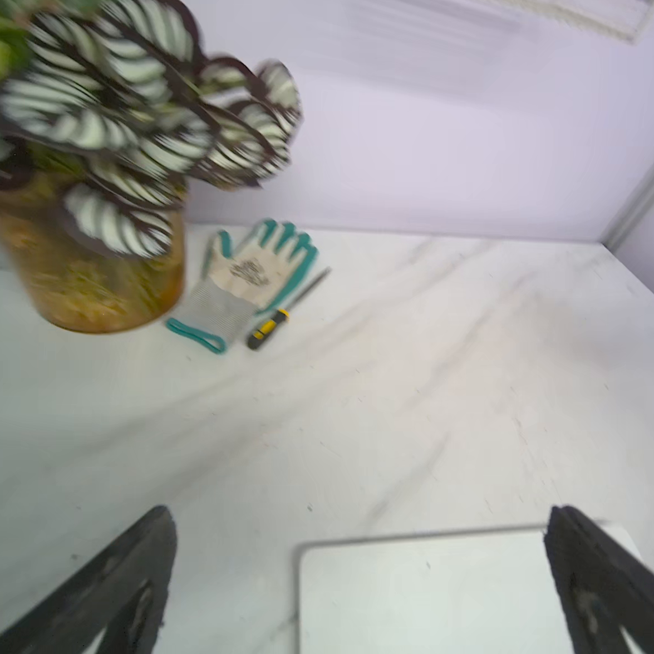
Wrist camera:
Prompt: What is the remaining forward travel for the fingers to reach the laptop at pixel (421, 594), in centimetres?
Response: 9.4 centimetres from the fingertips.

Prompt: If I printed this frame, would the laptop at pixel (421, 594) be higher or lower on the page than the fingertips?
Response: In the frame, the laptop at pixel (421, 594) appears lower than the fingertips.

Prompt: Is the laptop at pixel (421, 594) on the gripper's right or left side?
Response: Right!

